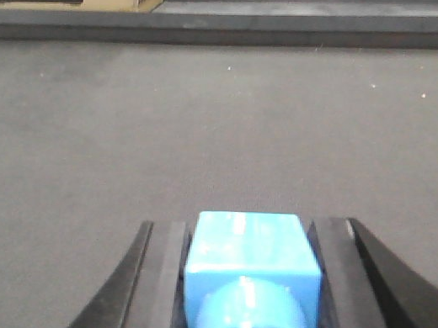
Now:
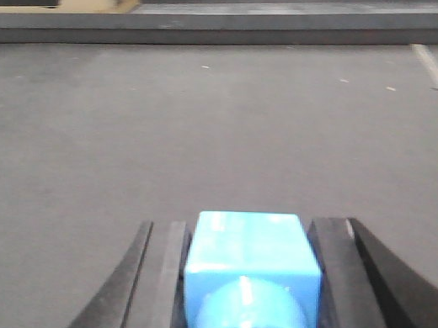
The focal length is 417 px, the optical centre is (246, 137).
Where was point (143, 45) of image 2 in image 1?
[166, 45]
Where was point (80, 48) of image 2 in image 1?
[103, 46]
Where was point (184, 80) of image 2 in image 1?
[208, 81]
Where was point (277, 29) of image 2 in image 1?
[303, 31]
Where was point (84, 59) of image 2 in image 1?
[107, 58]
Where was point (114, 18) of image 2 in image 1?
[138, 17]
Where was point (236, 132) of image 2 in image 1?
[261, 138]
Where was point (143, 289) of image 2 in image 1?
on the gripper
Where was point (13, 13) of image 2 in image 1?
[37, 10]
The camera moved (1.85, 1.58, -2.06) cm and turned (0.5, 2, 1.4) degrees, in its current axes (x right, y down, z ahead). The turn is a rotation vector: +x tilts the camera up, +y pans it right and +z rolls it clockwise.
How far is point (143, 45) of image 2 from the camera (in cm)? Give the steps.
Match in image 1: (166, 45)
Lens distortion: small
Without the rotation = (166, 45) rotated by (-0.5, -2, -1.4) degrees = (149, 50)
Parallax in x = 149 - 143 = 6 px, too small to triangulate
Estimated depth ≈ 101.9 cm
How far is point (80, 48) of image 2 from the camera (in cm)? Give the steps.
Match in image 1: (103, 46)
Lens distortion: small
Without the rotation = (103, 46) rotated by (-0.5, -2, -1.4) degrees = (85, 52)
Parallax in x = 85 - 80 = 5 px, too small to triangulate
Estimated depth ≈ 101.0 cm
